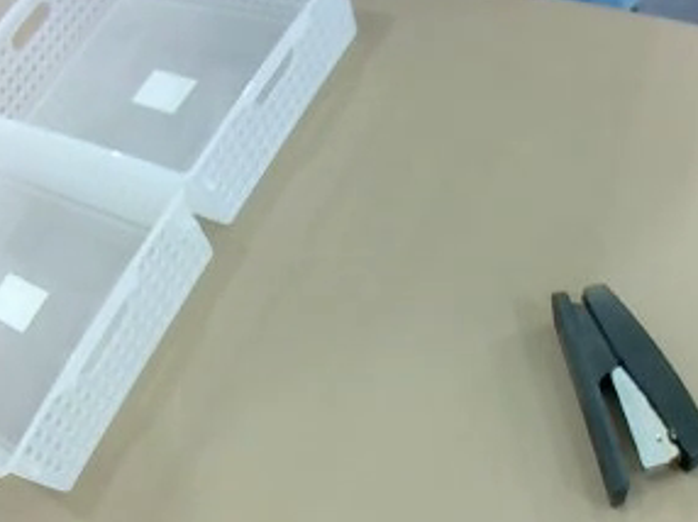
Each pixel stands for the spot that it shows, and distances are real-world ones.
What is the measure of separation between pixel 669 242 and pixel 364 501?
0.238 metres

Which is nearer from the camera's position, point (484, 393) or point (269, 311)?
point (484, 393)

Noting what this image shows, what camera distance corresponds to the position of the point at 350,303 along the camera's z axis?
0.557m

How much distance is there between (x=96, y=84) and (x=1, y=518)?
37.8 centimetres

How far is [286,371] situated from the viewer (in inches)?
21.48

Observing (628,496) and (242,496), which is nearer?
(628,496)

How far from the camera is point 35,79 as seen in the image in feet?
2.452

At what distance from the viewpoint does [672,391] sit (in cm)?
44.0

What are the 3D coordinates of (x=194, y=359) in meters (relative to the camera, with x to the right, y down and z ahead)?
(-0.101, 0.064, 0.571)

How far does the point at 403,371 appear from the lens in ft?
1.713

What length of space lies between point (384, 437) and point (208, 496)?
0.372 feet

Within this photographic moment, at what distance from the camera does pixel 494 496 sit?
468mm

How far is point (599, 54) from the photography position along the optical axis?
599mm

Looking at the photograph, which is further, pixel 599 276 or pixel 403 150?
pixel 403 150

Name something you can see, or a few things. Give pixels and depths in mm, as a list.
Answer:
- stapler [633, 393]: 450 mm

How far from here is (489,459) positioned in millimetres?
479

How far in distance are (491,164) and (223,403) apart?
233 millimetres

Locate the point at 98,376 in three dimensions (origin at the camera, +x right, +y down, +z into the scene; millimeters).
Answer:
(-157, 71, 538)
